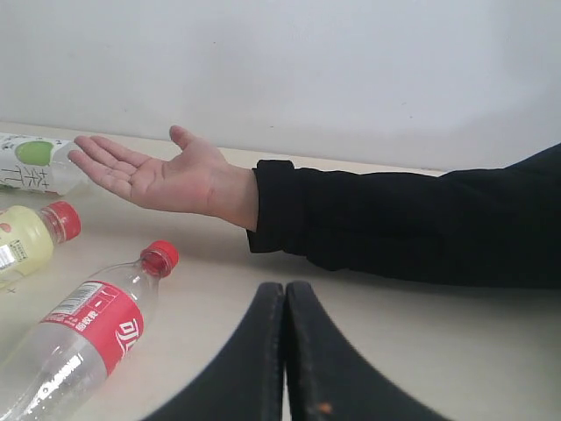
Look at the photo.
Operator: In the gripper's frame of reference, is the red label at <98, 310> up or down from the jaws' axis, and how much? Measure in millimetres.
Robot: The gripper should go 111 millimetres down.
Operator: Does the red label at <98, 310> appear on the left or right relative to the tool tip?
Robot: The answer is left.
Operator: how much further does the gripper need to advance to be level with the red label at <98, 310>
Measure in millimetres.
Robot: Close to 159 millimetres.
